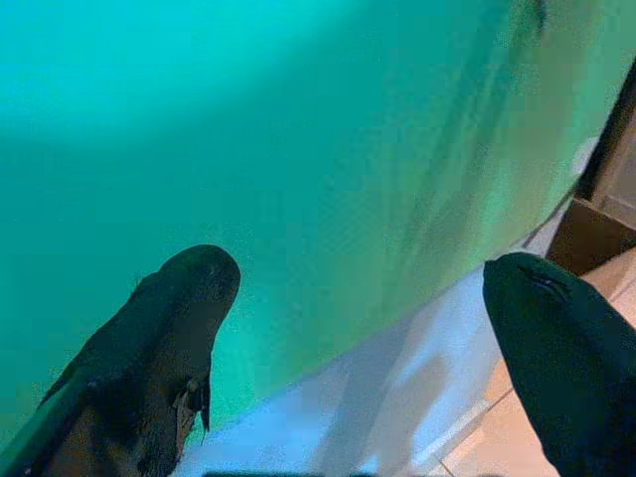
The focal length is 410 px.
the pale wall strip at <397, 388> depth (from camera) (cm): 48.6
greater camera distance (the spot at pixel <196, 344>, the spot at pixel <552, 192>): spot at pixel <552, 192>
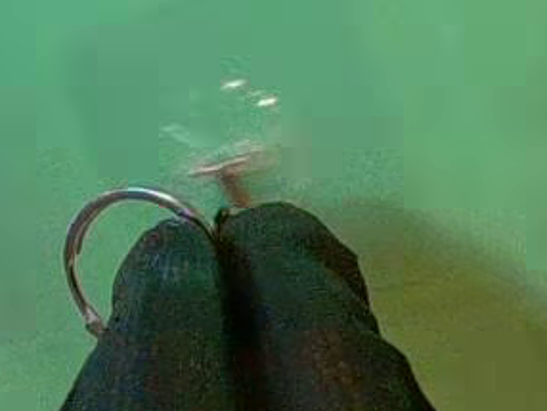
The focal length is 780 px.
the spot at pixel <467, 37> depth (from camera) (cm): 10.3
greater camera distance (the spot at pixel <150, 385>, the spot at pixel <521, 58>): spot at pixel <521, 58>
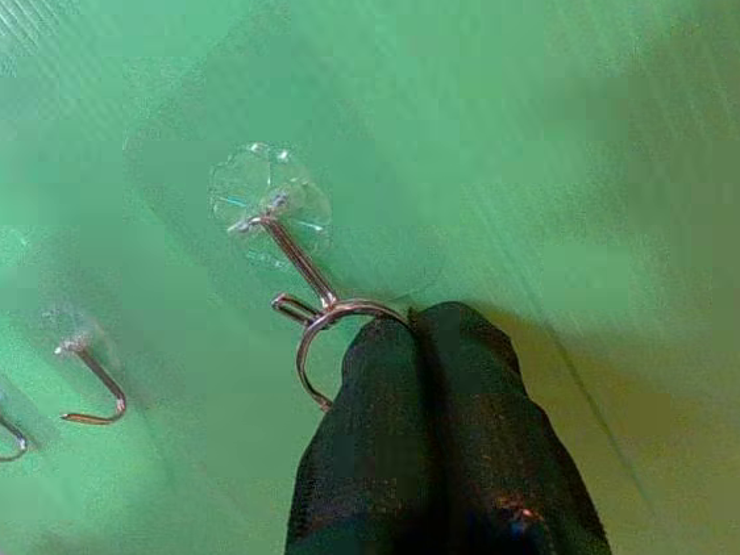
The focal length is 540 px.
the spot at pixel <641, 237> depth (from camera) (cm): 7.9
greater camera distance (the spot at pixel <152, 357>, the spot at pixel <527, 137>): spot at pixel <152, 357>
